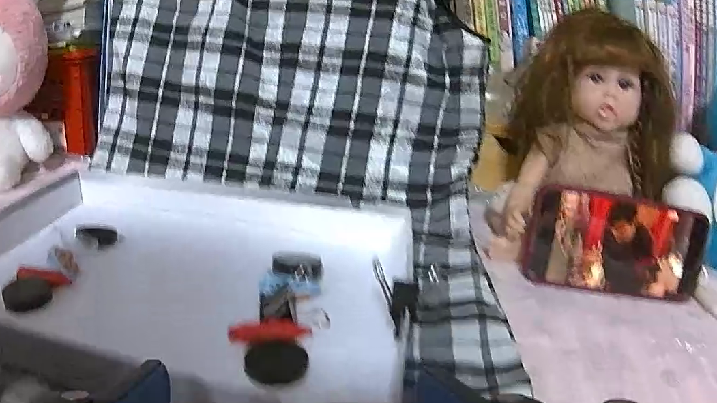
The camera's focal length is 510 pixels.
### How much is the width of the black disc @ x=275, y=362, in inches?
1.3 in

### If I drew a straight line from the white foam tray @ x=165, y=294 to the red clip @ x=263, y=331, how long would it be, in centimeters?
8.0 cm

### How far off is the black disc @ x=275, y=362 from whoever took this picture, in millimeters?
258 mm

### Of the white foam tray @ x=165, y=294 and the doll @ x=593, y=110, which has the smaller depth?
the white foam tray

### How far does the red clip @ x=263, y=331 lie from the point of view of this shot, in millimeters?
274 mm

